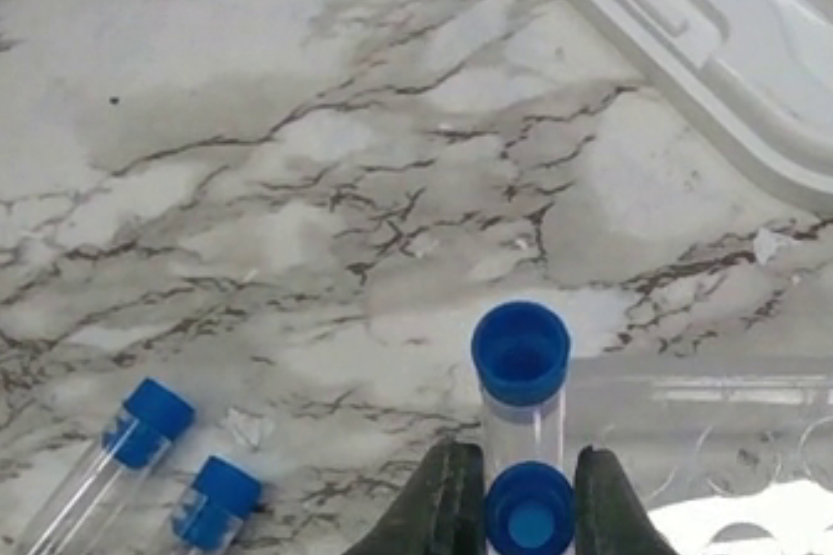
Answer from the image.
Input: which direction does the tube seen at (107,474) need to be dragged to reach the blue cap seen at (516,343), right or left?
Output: right
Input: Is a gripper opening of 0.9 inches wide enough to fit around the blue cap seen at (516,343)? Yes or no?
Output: yes
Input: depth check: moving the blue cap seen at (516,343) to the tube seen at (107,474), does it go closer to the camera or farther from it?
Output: farther
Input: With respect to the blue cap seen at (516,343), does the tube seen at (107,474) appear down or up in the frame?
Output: down
